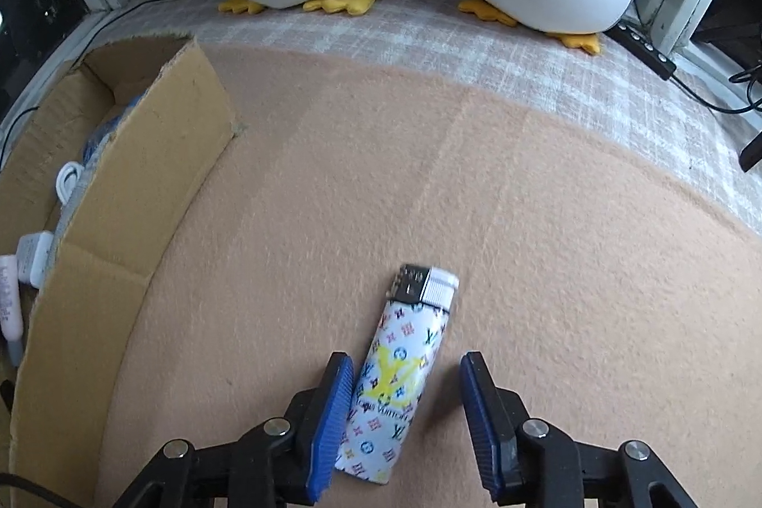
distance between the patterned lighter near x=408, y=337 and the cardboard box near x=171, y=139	13.0 centimeters.
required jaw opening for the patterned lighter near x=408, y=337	2.2 centimeters.
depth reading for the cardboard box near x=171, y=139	11.7 centimeters.
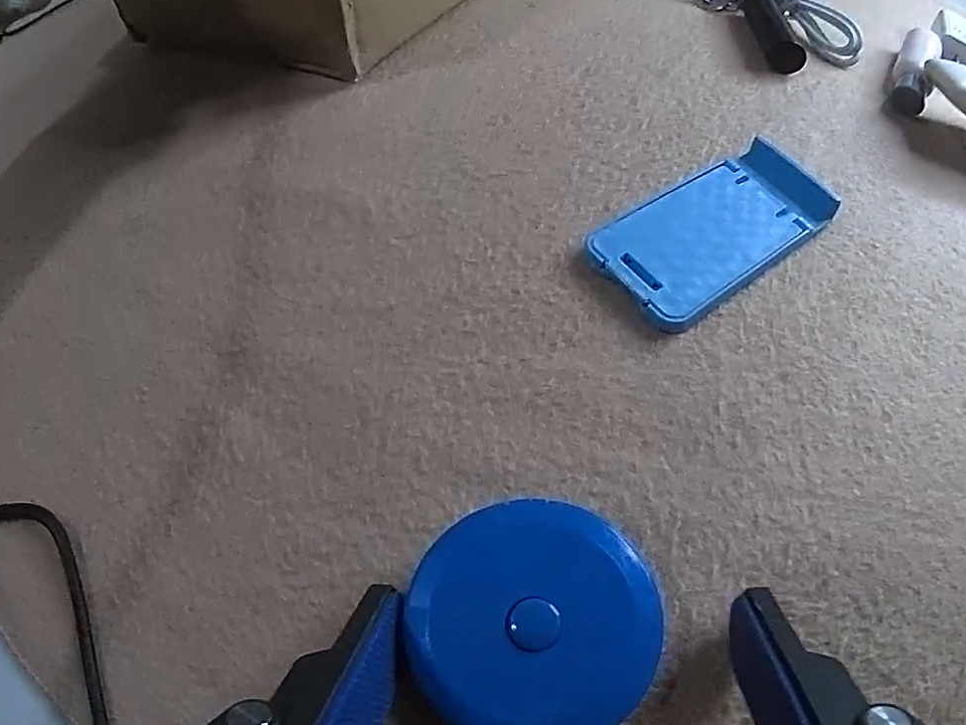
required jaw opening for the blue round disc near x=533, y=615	4.9 centimeters.
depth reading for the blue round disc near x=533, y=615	11.0 centimeters.
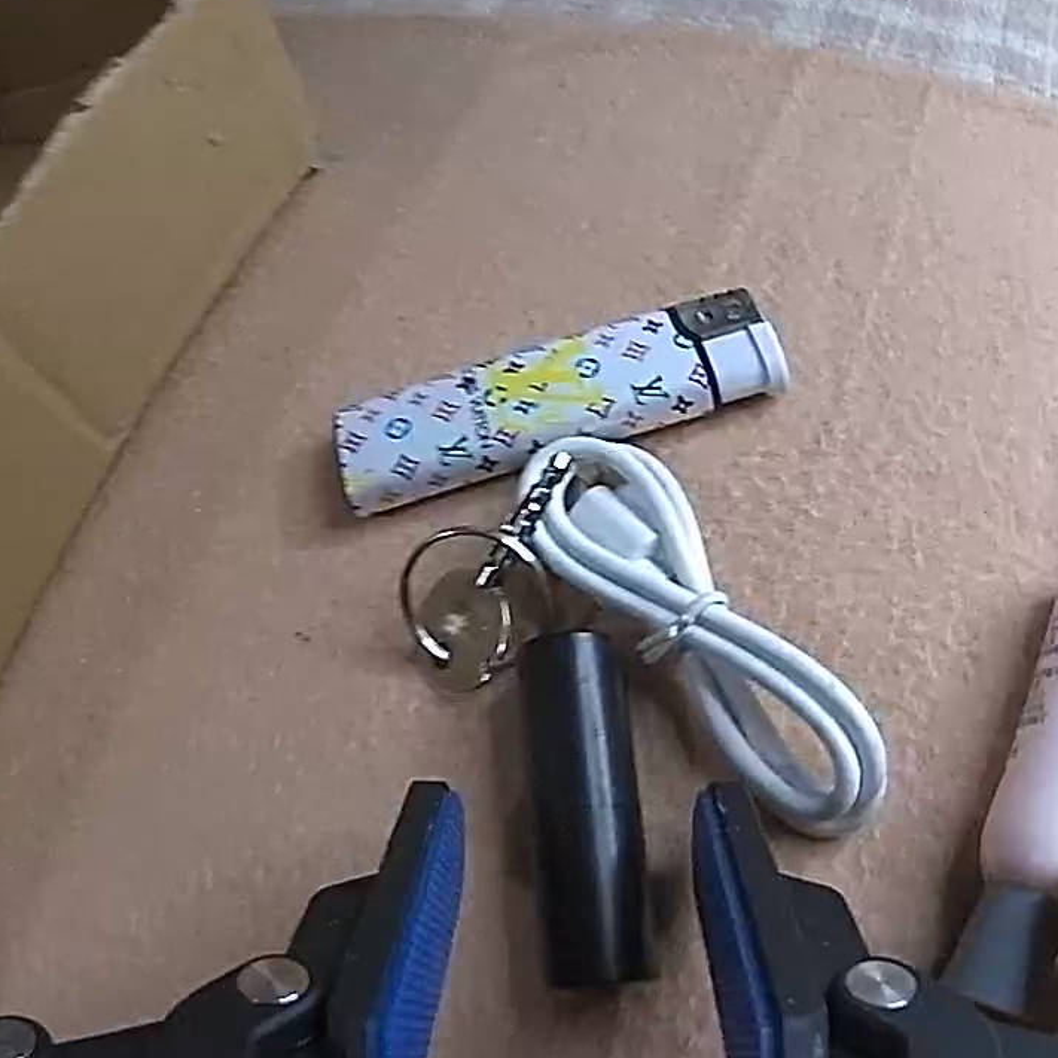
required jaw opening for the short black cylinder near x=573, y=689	1.5 centimeters.
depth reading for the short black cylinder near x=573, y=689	13.2 centimeters.
